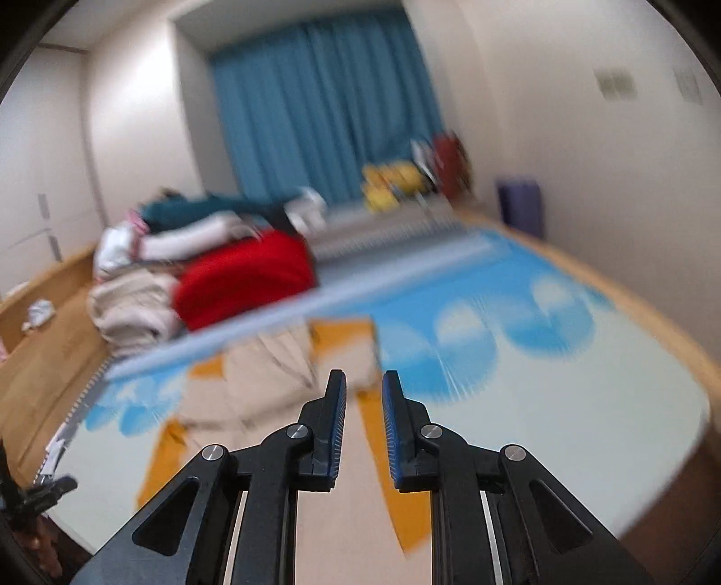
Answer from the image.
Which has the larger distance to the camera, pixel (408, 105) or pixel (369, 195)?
pixel (408, 105)
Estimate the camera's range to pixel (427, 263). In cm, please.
~101.4 cm
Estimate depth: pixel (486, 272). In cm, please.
~87.2 cm
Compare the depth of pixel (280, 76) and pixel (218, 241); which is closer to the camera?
pixel (218, 241)
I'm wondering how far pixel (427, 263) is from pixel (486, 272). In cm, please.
~23.1 cm
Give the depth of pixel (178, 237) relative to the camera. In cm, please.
~97.0 cm
